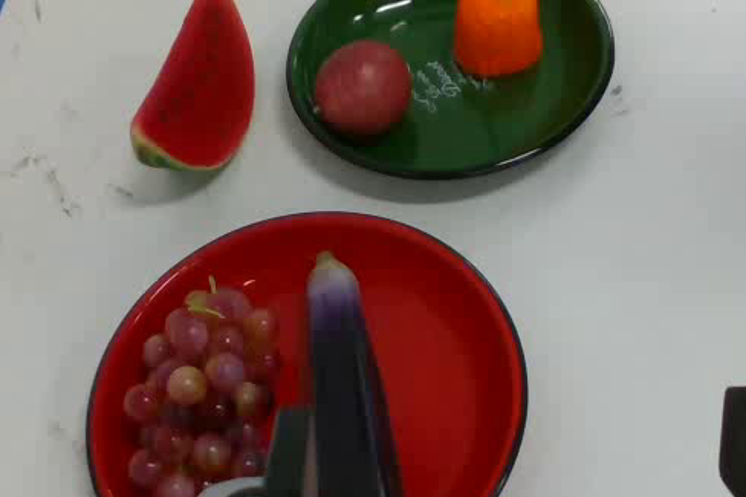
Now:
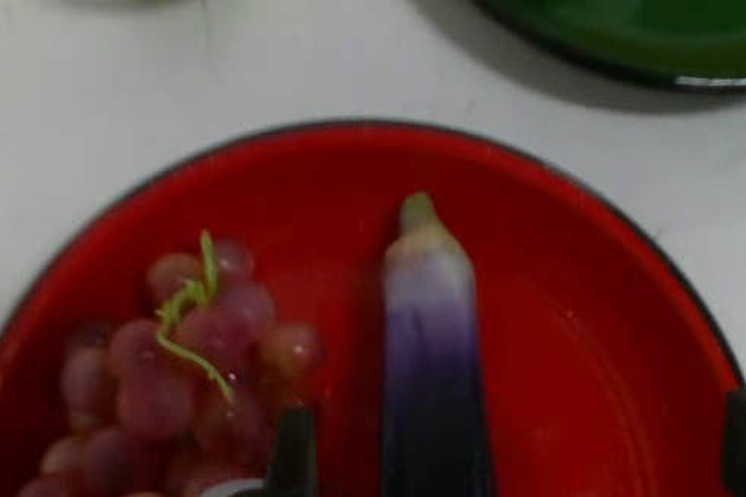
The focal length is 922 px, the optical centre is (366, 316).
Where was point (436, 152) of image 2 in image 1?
[329, 225]
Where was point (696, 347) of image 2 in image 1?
[478, 290]
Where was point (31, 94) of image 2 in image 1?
[117, 249]
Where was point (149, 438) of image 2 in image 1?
[188, 353]
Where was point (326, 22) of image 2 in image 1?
[272, 189]
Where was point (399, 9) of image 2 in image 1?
[310, 176]
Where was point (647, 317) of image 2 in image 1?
[454, 285]
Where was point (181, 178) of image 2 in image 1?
[197, 256]
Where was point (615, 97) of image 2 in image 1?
[430, 195]
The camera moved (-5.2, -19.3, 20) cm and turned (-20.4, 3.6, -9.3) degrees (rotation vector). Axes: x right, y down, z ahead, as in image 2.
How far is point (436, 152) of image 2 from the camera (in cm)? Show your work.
Match in image 1: (329, 225)
Lens distortion: small
With the camera's turn undone = (329, 225) rotated by (20.4, -3.6, 9.3) degrees = (309, -145)
Parallax in y = -145 - 152 = -297 px
Pixels from centre = -145 - 316 = -461 px
Depth = (focal length · move down - pixels from centre · move ahead) / parallax = (922 · (-19.3) - (-461) · 20) / (-297) = (-17794.6 - (-9220)) / (-297) = -8574.6 / (-297) = 28.9 cm
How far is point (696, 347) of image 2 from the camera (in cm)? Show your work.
Match in image 1: (478, 290)
Lens distortion: small
With the camera's turn undone = (478, 290) rotated by (20.4, -3.6, 9.3) degrees = (456, -38)
Parallax in y = -38 - 347 = -385 px
Pixels from centre = -38 - 316 = -354 px
Depth = (focal length · move down - pixels from centre · move ahead) / parallax = (922 · (-19.3) - (-354) · 20) / (-385) = (-17794.6 - (-7080)) / (-385) = -10714.6 / (-385) = 27.8 cm
